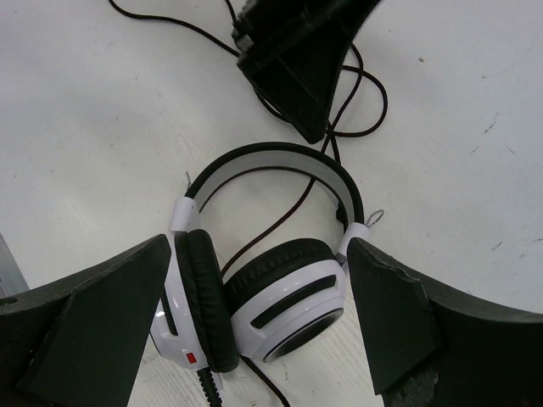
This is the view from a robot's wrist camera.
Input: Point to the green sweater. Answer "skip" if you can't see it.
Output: skip
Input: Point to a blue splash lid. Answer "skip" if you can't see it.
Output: skip
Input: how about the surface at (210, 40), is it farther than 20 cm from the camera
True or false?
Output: true
